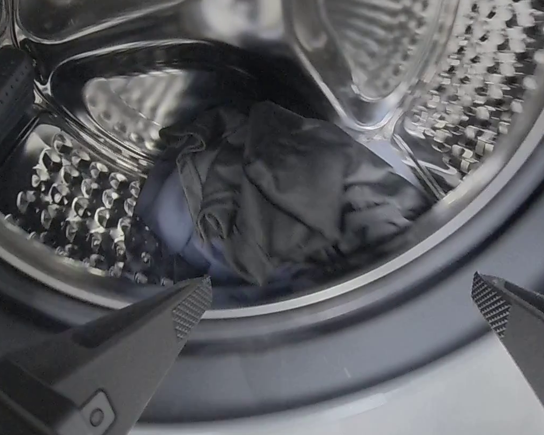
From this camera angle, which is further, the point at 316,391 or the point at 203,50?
the point at 203,50

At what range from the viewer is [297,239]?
214mm

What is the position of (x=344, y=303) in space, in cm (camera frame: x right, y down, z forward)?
(4.9, 6.2, 19.4)

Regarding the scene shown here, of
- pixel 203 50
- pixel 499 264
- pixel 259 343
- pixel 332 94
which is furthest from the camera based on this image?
pixel 332 94

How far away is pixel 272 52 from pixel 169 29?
105mm

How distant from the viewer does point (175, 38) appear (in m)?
0.232

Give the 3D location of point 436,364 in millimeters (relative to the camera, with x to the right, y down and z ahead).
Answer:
(89, 92, 142)

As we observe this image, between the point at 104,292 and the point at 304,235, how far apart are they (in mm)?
142

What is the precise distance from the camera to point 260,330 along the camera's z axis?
0.651 feet

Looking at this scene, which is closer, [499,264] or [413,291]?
[499,264]

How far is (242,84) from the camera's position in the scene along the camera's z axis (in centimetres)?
28.3

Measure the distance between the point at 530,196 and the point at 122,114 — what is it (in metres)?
0.378

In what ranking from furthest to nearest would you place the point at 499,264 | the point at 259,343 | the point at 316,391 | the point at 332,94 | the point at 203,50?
the point at 332,94 > the point at 203,50 > the point at 259,343 > the point at 316,391 > the point at 499,264

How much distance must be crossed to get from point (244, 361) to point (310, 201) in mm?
118

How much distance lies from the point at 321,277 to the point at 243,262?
0.065 meters

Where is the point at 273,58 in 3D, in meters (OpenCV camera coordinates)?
(-0.004, -0.159, 0.252)

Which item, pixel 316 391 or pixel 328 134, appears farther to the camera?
pixel 328 134

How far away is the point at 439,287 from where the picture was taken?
0.529 feet

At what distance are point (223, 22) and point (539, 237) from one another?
11.66 inches

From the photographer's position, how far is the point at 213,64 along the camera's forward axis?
26.2cm

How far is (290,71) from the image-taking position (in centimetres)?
26.7

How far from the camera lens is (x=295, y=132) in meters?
0.202

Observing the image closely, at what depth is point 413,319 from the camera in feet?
0.544
